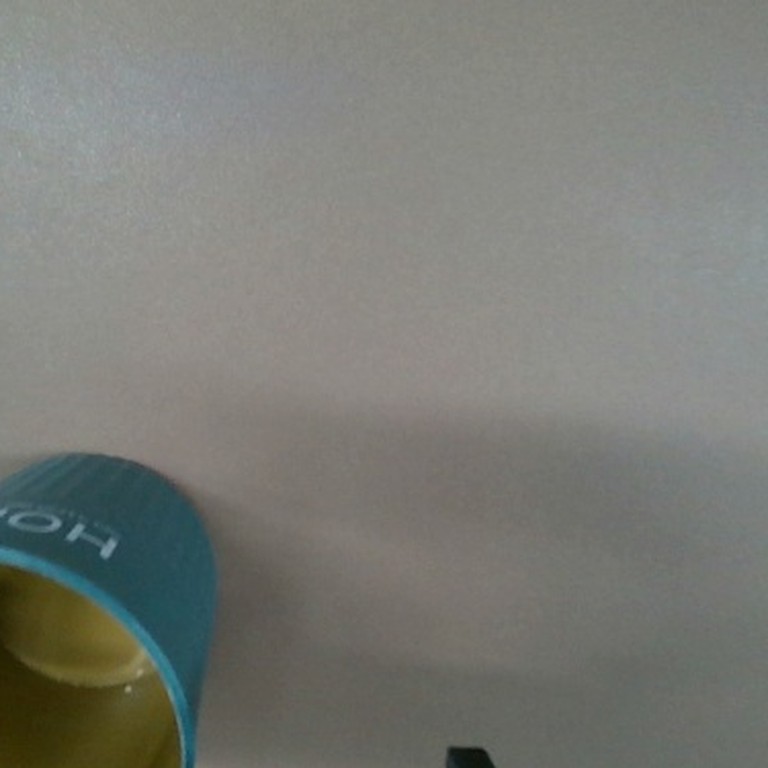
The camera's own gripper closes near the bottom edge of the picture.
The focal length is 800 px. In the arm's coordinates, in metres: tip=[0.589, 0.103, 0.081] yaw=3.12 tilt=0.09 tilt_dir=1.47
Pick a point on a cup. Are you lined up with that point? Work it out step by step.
Cup: pixel (35, 627)
Going straight down, the gripper lands at: (243, 617)
Error right in the picture ≈ -0.063 m
Error up in the picture ≈ -0.001 m
Picture right, in the arm's axes = (cos(yaw), sin(yaw)) = (cos(3.12), sin(3.12)) = (-1.000, 0.022)
Picture up, in the arm's axes = (-sin(yaw), cos(yaw)) = (-0.022, -1.000)
Move = error right × picture right + error up × picture up = -0.063 × (-1.000, 0.022) + (-0.001) × (-0.022, -1.000) = (0.063, 0.000) m
Target = tip + move = (0.589, 0.103) + (0.063, 0.000) = (0.652, 0.103) m
Length of the move = √(0.063² + 0.000²) = 0.063 m
Lined up (within 0.02 m)? 0.063 ≥ 0.02, so no
